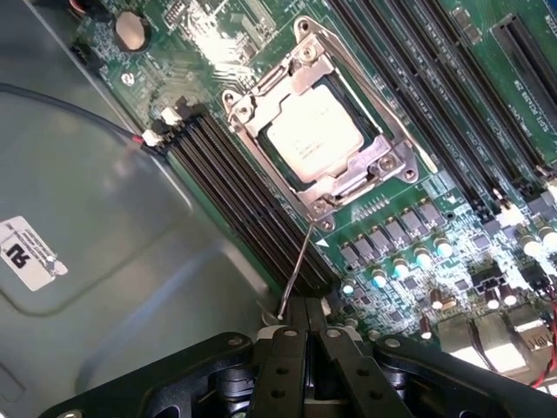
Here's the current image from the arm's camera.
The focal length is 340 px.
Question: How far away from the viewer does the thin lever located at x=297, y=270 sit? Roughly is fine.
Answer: The thin lever located at x=297, y=270 sits about 0.22 m away.

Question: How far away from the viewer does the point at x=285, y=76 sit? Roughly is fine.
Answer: The point at x=285, y=76 sits about 0.18 m away.

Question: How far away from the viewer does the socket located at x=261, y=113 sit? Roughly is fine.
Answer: The socket located at x=261, y=113 sits about 0.19 m away.

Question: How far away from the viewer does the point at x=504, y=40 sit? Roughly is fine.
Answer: The point at x=504, y=40 sits about 0.15 m away.

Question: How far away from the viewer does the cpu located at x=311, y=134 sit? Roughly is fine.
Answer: The cpu located at x=311, y=134 sits about 0.19 m away.

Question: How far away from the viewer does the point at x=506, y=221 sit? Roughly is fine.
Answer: The point at x=506, y=221 sits about 0.17 m away.

